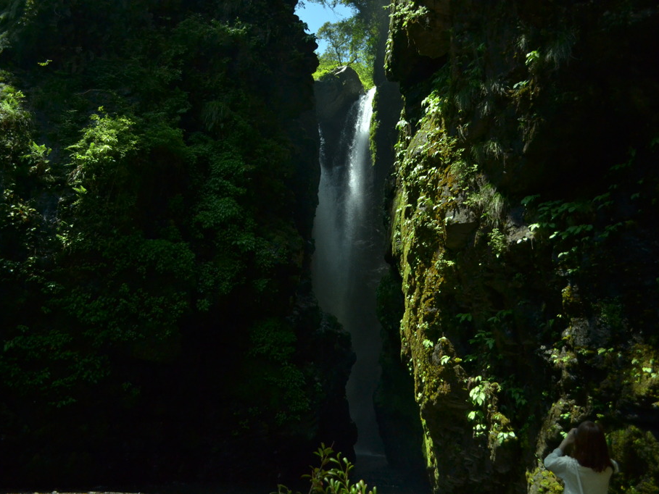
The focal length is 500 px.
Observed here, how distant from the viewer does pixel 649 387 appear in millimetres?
4330

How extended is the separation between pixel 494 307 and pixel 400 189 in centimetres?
484

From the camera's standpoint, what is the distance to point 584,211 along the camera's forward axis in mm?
5220

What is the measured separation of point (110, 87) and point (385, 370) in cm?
1148

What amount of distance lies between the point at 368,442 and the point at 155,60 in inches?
639

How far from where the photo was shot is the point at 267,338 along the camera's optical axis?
11792mm

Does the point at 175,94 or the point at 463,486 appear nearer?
the point at 463,486

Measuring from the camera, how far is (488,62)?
21.9 ft

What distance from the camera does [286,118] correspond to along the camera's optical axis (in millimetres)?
15675

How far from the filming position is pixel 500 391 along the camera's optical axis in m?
6.13

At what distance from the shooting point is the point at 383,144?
839 inches

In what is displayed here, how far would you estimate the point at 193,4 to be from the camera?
1496 centimetres

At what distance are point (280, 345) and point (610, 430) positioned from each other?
26.7 feet

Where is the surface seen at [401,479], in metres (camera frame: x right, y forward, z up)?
(2.17, 15.06, -6.96)

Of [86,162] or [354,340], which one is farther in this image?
[354,340]

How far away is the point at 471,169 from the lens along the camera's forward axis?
693cm

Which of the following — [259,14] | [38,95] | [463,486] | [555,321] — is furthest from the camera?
[259,14]

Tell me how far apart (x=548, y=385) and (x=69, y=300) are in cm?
831

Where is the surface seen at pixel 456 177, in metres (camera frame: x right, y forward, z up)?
(1.83, 7.25, 1.01)

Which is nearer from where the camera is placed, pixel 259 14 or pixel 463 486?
pixel 463 486

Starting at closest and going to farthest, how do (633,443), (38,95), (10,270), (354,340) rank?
(633,443) → (10,270) → (38,95) → (354,340)

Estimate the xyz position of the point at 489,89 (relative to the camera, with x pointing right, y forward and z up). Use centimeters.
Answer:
(210, 659, 207)

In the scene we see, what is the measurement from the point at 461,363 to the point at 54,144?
943 cm
